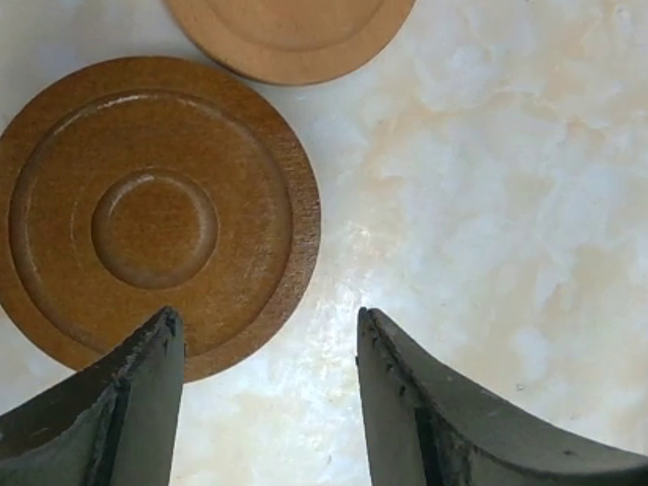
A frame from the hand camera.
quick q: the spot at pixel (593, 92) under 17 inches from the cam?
Yes.
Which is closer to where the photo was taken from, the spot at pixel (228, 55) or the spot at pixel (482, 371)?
The spot at pixel (228, 55).
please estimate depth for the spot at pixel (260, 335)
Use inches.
8.5 inches.
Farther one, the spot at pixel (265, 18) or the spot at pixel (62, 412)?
The spot at pixel (265, 18).
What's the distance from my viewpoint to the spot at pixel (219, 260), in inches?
8.1 inches.
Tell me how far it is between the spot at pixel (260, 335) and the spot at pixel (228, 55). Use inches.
3.8 inches.
